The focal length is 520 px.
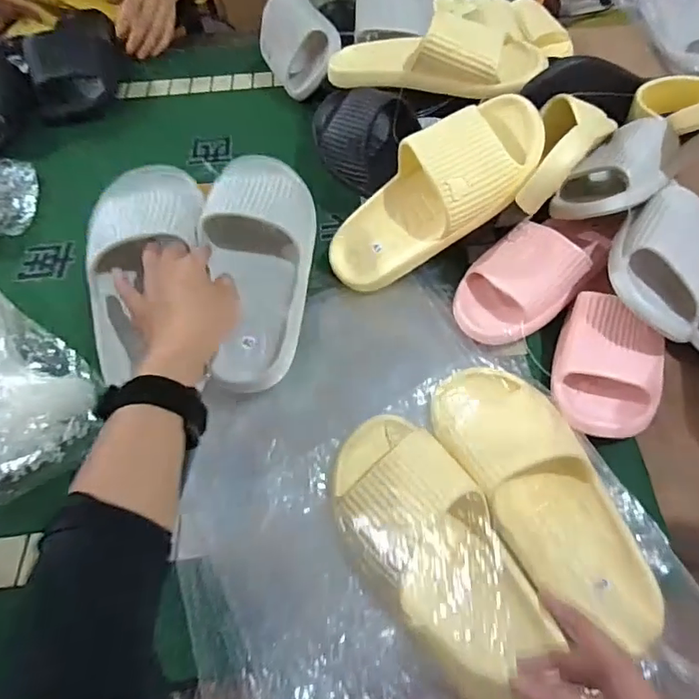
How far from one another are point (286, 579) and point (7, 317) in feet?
1.306

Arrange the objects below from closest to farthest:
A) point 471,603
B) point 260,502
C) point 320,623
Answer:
point 471,603, point 320,623, point 260,502

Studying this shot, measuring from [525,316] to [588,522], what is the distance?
0.191 metres

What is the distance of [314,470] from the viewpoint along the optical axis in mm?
470

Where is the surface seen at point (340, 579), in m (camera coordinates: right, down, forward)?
(-0.001, 0.175, 0.421)

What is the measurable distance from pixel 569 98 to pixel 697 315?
0.849ft

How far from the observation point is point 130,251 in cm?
52.6

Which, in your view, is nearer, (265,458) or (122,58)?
(265,458)

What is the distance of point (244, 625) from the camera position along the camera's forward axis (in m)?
0.412

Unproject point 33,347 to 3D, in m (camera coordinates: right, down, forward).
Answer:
(-0.294, -0.006, 0.571)

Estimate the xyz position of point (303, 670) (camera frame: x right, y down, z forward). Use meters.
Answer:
(-0.026, 0.226, 0.399)

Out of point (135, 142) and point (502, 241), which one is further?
point (135, 142)

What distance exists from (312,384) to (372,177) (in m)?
0.255

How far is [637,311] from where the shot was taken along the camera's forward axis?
0.424 meters

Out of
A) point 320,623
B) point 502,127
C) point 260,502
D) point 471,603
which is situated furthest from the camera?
point 502,127

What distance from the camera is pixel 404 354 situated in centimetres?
54.0

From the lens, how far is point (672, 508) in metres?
0.441

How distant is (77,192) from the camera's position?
2.360 ft

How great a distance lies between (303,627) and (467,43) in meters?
0.565

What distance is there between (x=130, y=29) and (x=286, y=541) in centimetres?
77.6

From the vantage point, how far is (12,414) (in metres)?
0.512

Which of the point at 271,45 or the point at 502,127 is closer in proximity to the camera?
the point at 502,127

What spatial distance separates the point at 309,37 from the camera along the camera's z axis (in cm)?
70.8
